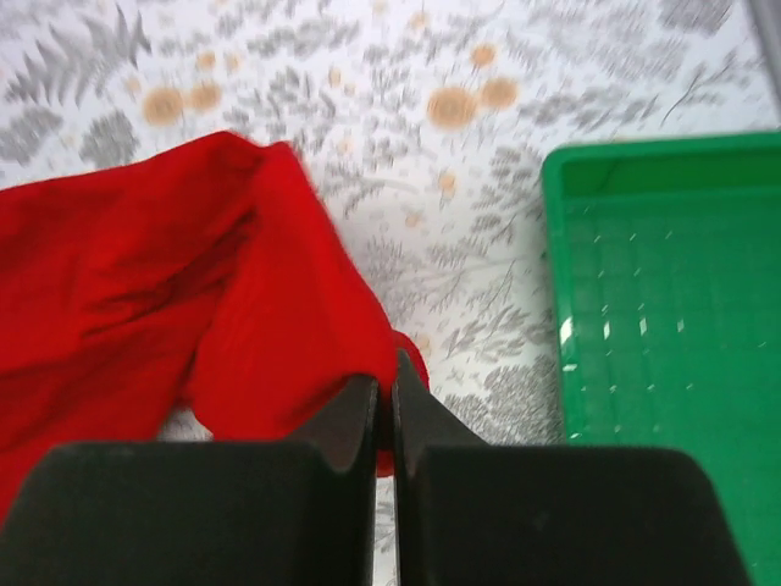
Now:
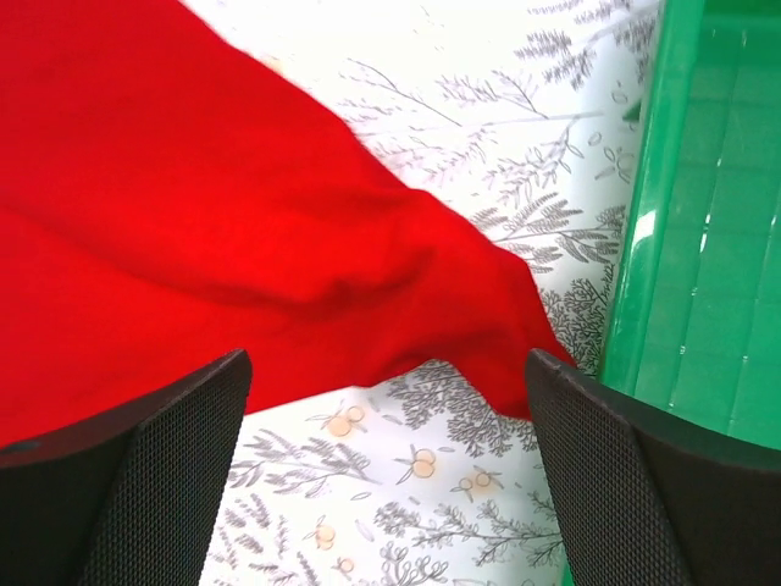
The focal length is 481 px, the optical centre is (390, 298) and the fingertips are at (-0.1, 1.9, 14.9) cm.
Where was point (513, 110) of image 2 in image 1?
[475, 262]
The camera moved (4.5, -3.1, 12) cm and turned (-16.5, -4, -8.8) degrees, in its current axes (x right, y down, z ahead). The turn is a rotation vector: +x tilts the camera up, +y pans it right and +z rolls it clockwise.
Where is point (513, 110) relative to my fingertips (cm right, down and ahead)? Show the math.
Match in image 1: (475, 262)
Lens distortion: small, but the shift is too small to rely on once the turn is undone
Depth ≈ 22.3 cm
Right of the camera = (x - centre x) * depth / focal length = (513 - 390) * 22.3 / 481 = 5.7 cm
Down from the camera = (y - centre y) * depth / focal length = (110 - 298) * 22.3 / 481 = -8.7 cm
Offset = (right, down, depth) - fingertips = (5.7, -8.7, 22.3) - (-0.1, 1.9, 14.9) = (5.8, -10.6, 7.4) cm
Between the fingers? no
